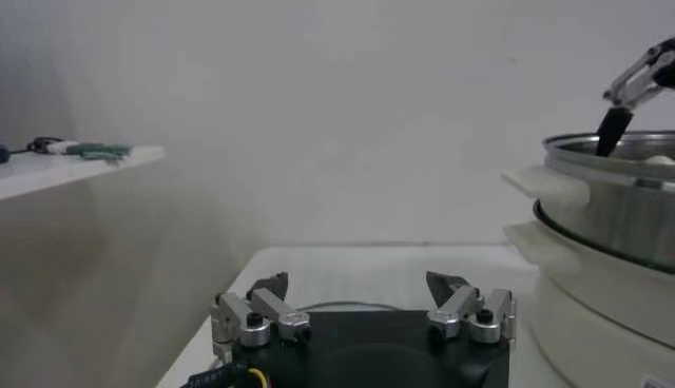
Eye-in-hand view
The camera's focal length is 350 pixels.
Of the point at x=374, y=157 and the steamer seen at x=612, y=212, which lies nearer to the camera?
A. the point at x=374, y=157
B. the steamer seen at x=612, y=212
B

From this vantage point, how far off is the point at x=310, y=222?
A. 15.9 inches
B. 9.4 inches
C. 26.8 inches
C

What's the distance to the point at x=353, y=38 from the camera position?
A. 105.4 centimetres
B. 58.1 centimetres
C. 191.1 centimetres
B

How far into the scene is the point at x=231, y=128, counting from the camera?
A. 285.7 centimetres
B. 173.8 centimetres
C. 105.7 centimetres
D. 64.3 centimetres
D

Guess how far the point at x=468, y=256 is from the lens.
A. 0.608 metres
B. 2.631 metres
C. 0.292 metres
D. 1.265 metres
A

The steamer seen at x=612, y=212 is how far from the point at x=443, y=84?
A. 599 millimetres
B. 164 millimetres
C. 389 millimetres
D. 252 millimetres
C

